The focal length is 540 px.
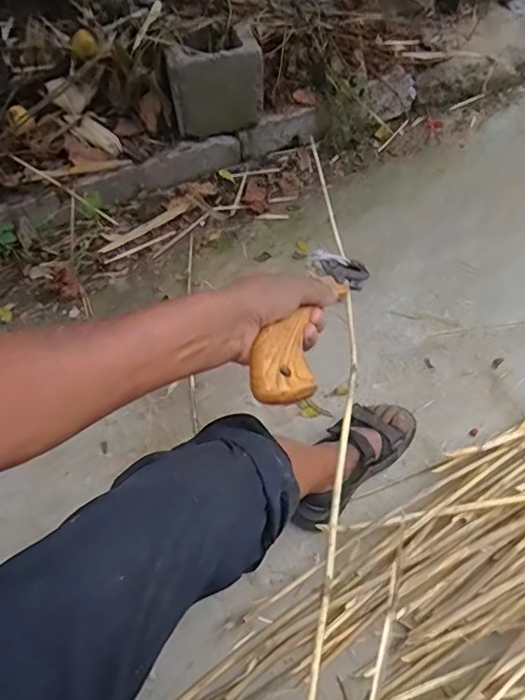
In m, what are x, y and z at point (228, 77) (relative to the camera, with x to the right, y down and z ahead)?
(-0.081, -0.649, 1.291)

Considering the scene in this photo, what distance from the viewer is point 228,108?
1339mm

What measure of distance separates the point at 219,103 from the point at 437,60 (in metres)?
0.660

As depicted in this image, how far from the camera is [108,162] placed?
1290 millimetres

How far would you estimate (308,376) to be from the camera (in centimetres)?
41.9

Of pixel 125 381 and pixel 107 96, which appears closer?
pixel 125 381

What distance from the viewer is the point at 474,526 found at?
2.700ft

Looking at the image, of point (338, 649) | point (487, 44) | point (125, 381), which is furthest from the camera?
point (487, 44)

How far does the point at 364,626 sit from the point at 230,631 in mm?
192

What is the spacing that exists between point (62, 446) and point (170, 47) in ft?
3.178

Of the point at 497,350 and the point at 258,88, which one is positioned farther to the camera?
the point at 258,88

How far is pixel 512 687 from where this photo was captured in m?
0.704

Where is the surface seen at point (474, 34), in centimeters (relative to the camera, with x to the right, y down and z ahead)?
(63.2, -94.1, 161.7)

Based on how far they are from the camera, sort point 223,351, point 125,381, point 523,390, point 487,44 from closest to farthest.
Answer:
point 125,381 → point 223,351 → point 523,390 → point 487,44

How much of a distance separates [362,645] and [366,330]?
0.579 m

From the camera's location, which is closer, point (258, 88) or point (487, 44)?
point (258, 88)

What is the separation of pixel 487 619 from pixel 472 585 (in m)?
0.047

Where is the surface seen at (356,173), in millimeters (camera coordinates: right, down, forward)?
(251, -472, 1452)

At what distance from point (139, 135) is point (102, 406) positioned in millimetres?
1155

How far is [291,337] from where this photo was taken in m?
0.447

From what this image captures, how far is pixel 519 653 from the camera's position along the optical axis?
70.6 centimetres

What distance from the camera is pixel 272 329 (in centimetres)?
44.5

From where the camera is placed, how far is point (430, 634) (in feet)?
2.452
